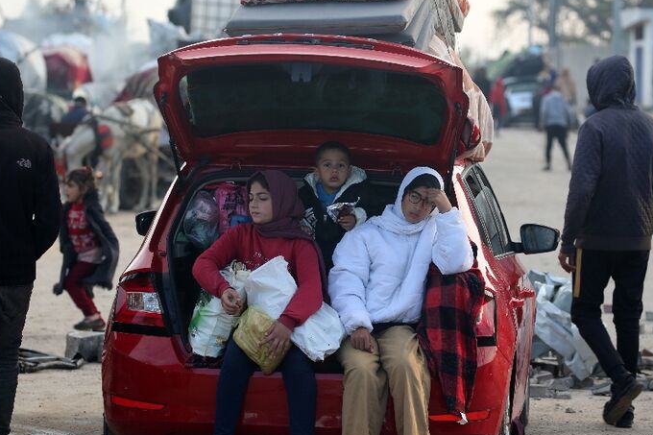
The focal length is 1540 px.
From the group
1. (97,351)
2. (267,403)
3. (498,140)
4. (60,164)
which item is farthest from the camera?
(498,140)

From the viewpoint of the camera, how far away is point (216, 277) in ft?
22.0

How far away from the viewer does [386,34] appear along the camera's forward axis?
828cm

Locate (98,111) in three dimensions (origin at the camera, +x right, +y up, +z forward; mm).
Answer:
(-3985, 1846, 26991)

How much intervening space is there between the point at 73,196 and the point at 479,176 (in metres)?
4.20

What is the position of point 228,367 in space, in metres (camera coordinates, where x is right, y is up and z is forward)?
(-0.41, -0.62, 6.39)

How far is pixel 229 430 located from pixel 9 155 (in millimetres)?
1525

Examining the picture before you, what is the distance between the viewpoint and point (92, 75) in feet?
136

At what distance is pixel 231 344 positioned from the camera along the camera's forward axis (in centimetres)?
647

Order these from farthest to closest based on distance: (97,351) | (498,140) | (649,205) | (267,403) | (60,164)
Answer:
(498,140)
(60,164)
(97,351)
(649,205)
(267,403)

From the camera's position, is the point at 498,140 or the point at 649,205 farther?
the point at 498,140

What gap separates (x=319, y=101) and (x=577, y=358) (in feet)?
10.7

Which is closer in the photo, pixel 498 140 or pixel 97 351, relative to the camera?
pixel 97 351

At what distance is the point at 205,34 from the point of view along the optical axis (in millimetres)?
30846

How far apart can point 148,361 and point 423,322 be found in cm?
119

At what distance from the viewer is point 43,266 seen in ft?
55.5

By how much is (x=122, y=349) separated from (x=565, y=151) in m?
24.4

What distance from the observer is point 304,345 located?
650 cm

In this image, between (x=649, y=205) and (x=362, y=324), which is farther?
(x=649, y=205)

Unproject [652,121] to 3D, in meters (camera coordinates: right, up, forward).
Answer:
(1.82, 0.53, 8.57)

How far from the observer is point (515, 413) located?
715 cm

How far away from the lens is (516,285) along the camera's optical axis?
293 inches

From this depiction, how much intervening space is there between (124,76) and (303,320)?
37.7 m
